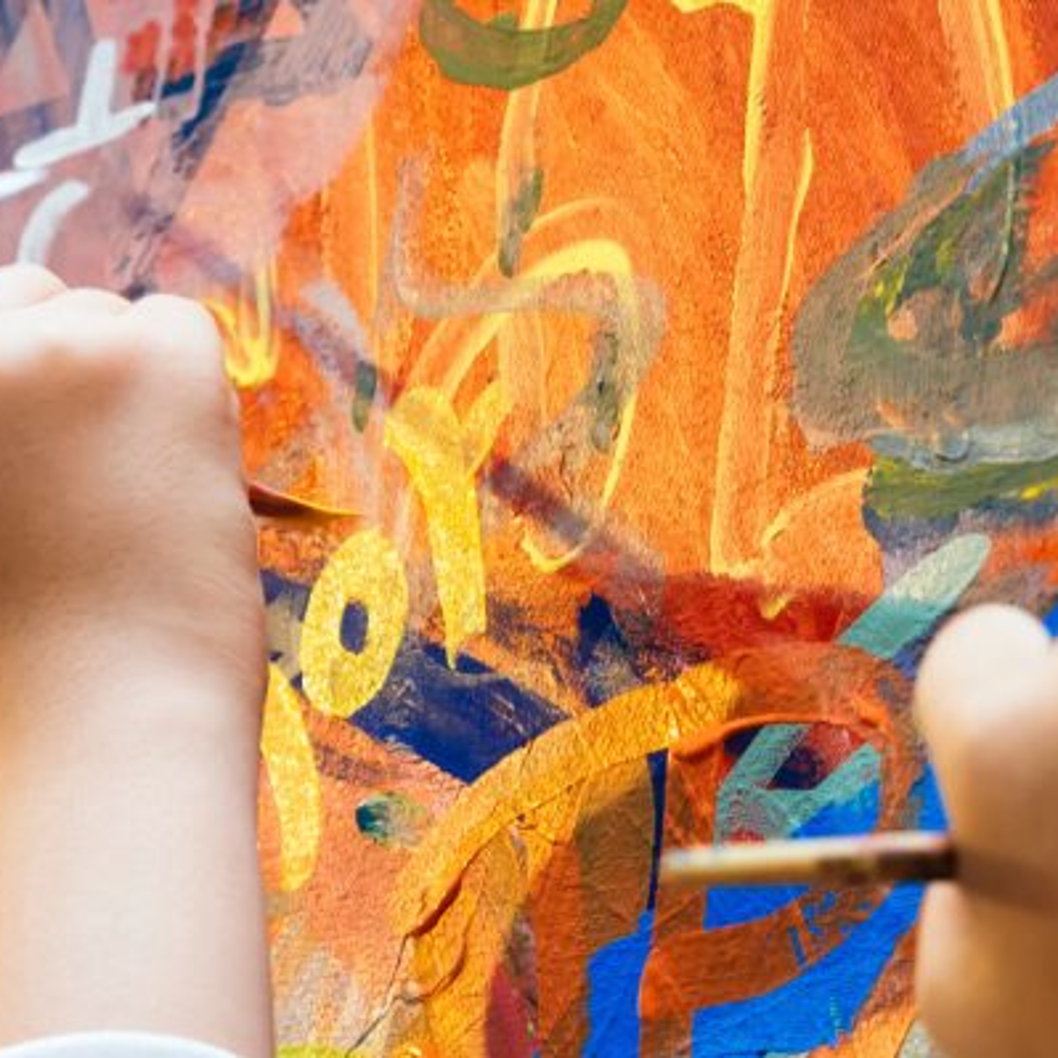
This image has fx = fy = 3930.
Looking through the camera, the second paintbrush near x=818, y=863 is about 612 mm away.
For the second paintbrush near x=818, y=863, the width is 7 mm.
